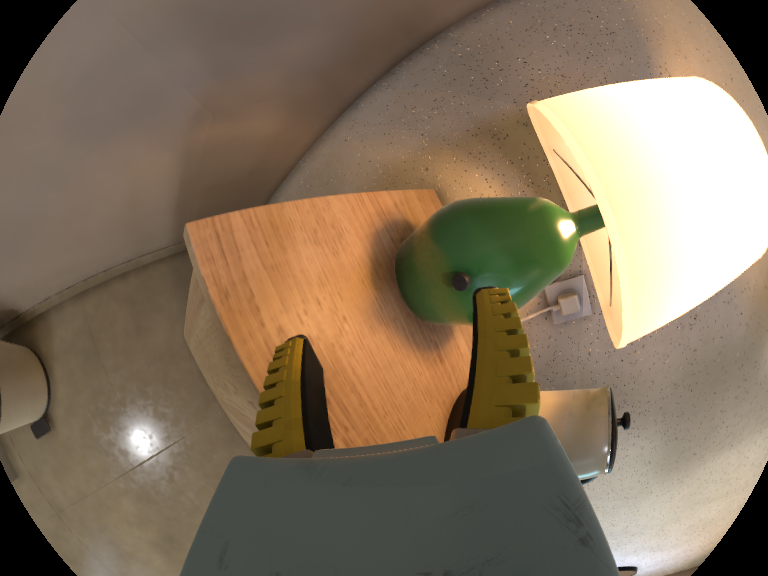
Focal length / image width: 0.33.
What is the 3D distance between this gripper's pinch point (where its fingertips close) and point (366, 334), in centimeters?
11.4

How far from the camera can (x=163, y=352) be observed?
0.612m

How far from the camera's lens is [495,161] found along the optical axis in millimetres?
394

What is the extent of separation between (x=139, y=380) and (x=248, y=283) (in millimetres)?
838

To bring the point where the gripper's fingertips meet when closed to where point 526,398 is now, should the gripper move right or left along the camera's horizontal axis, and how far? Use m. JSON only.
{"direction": "right", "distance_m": 0.033}

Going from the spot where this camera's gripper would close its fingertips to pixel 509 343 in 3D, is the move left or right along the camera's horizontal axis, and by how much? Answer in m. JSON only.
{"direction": "right", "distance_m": 0.038}

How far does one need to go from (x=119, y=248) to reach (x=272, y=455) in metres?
0.853

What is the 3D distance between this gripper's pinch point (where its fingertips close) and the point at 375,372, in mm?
120

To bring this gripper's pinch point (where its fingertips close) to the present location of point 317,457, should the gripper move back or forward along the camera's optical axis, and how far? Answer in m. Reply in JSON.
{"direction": "back", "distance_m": 0.086}

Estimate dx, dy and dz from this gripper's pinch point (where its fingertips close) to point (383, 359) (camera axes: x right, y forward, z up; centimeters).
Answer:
(-0.5, 11.7, -4.7)

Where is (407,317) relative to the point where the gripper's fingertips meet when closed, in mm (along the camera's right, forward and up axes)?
(23, 164, -8)

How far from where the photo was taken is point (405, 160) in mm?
495

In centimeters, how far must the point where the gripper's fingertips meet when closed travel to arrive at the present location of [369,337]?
11.6

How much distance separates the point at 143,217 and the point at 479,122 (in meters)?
0.817

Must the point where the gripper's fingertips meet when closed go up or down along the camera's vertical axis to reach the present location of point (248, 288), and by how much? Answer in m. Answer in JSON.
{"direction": "up", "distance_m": 0.027}

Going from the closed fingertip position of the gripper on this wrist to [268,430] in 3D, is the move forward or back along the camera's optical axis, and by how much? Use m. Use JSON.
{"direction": "back", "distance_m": 0.067}

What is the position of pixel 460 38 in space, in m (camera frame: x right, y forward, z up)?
(0.152, 0.313, 0.497)

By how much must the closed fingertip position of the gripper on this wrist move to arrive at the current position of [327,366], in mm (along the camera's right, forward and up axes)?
(-53, 69, -40)

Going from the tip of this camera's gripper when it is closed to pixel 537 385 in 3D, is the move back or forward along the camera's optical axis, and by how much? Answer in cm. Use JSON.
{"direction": "back", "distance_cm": 8.0}

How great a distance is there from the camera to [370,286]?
0.271 m
